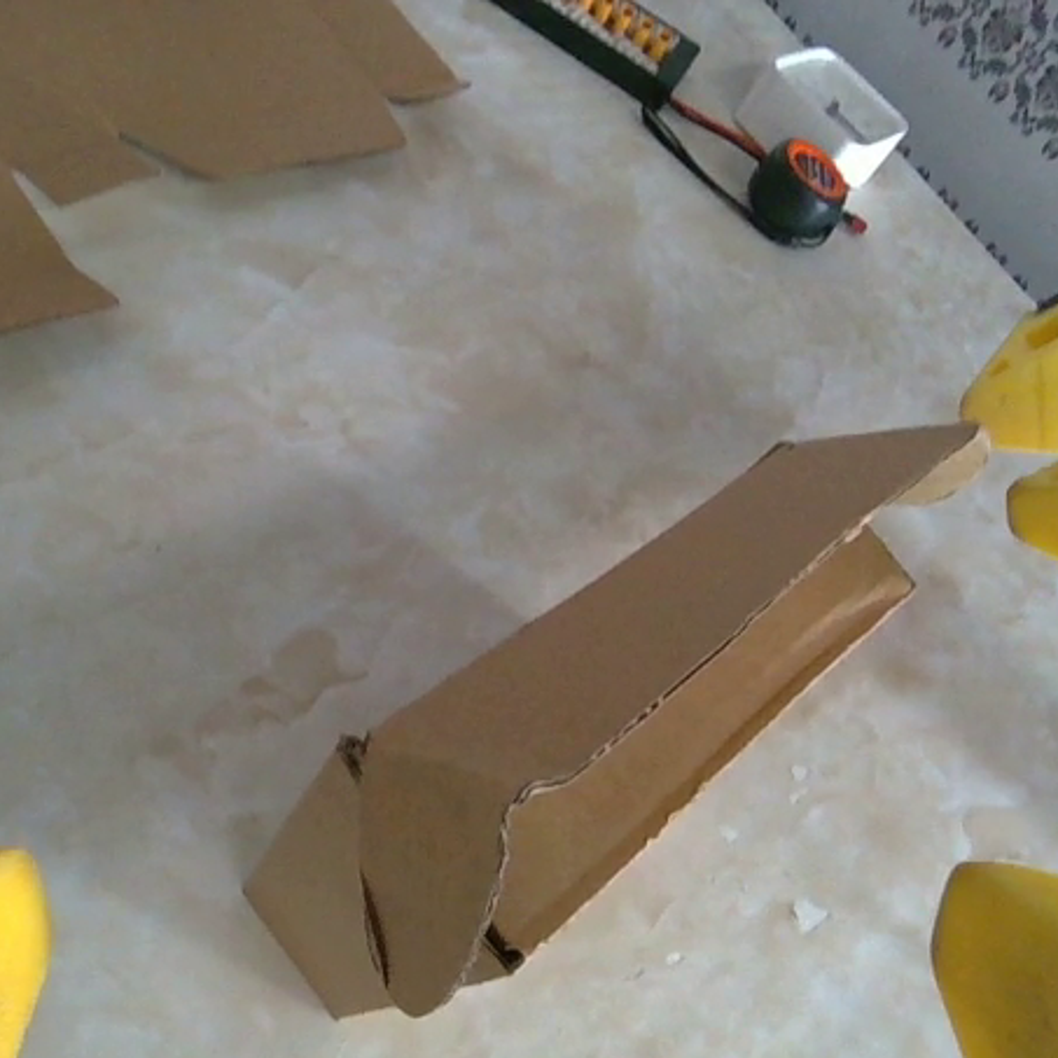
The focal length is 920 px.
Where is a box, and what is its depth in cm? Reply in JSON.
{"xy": [461, 827], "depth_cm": 14.1}
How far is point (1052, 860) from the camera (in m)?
0.409
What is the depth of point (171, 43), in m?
0.452
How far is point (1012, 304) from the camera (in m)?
0.623
